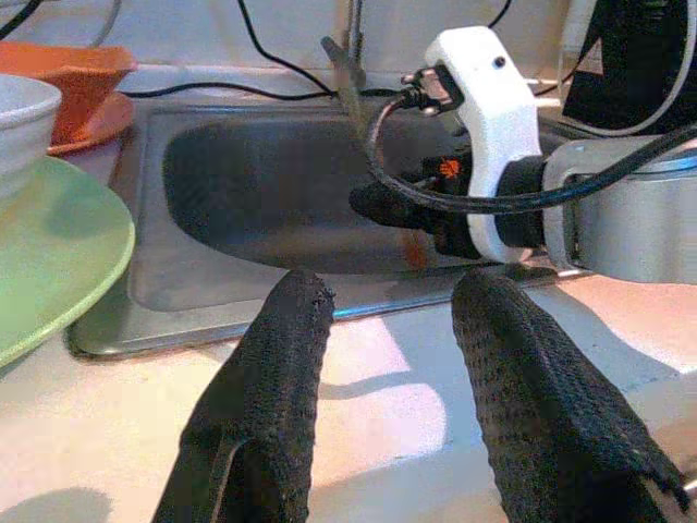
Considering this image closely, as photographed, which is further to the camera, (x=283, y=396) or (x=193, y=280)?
(x=193, y=280)

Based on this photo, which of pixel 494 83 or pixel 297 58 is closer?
pixel 494 83

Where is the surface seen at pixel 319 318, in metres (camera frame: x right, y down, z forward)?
(-0.007, 0.012, 0.090)

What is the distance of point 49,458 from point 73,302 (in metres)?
0.063

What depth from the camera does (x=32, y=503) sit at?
11.9 cm

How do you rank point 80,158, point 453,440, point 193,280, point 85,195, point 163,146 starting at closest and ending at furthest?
point 453,440
point 193,280
point 85,195
point 80,158
point 163,146

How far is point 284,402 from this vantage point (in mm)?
63

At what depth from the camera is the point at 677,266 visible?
16.6 centimetres

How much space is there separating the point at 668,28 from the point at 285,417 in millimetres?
624

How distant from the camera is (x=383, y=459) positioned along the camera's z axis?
141 millimetres

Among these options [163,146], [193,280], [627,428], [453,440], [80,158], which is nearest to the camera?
[627,428]

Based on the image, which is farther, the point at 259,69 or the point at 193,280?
the point at 259,69

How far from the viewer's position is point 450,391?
0.544ft

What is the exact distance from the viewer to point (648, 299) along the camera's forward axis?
233 mm

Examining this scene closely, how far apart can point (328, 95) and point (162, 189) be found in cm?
34.3

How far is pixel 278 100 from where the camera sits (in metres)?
0.575

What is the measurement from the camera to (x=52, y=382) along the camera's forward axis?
15.1 cm

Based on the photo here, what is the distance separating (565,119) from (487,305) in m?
0.634

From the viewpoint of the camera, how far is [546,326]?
0.075 metres

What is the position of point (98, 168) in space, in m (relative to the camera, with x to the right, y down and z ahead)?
(-0.193, -0.071, 0.331)

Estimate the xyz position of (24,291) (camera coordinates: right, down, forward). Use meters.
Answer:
(-0.138, 0.012, 0.183)

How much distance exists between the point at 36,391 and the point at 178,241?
11.2cm

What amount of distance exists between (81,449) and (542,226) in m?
0.200
